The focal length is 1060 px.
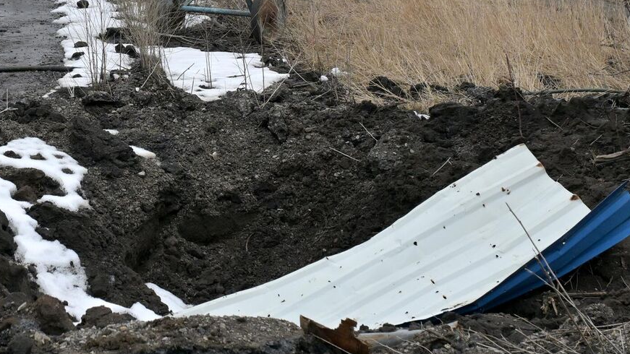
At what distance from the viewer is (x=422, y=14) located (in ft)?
26.6

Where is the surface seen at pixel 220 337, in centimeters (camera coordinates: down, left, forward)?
(54, 32, 355)

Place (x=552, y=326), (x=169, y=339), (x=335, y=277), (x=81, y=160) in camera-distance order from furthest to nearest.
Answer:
(x=81, y=160) > (x=335, y=277) > (x=552, y=326) > (x=169, y=339)

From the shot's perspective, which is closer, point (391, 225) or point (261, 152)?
point (391, 225)

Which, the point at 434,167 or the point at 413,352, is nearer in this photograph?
the point at 413,352

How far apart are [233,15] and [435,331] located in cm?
545

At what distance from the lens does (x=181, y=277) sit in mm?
5660

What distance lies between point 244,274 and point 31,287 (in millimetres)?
1408

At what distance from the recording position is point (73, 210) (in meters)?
5.36

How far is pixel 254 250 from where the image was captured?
589 cm

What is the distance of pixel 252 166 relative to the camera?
6.30 meters

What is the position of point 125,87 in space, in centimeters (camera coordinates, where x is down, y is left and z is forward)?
(-62, 132, 731)

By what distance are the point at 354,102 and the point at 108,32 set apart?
303 centimetres

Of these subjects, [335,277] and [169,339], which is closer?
[169,339]

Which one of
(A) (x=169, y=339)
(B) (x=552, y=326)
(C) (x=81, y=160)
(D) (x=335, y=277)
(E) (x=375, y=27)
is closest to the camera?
(A) (x=169, y=339)

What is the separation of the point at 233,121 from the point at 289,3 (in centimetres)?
294

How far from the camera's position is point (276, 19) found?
9.04 metres

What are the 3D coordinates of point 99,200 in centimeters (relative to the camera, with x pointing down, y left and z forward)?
(13, 115, 562)

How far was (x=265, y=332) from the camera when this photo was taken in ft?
11.9

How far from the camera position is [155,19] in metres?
8.29

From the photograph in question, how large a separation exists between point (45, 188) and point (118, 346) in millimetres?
2231

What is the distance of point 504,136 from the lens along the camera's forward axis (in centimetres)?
590

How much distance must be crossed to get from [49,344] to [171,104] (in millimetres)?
3596
